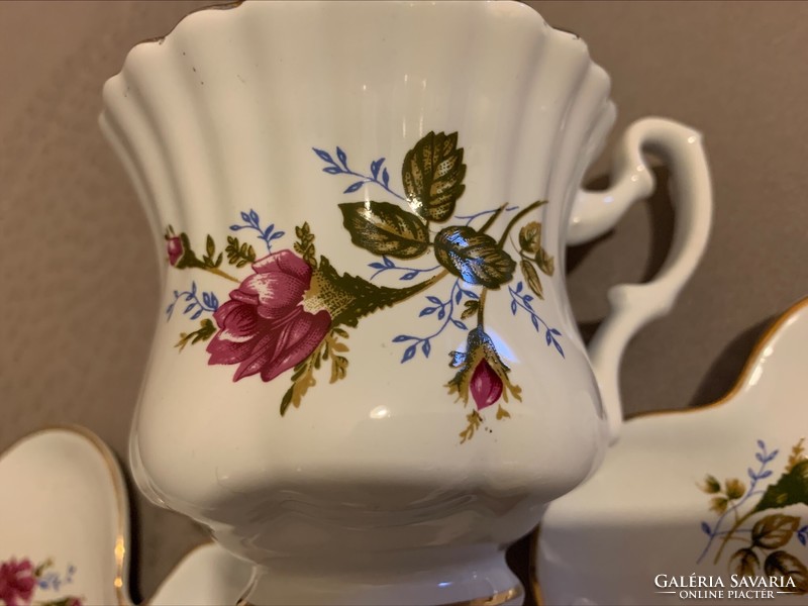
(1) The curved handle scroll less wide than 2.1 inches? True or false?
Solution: True
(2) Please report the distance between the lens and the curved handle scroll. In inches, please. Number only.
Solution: 6.4
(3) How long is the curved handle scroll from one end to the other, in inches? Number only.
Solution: 2.1
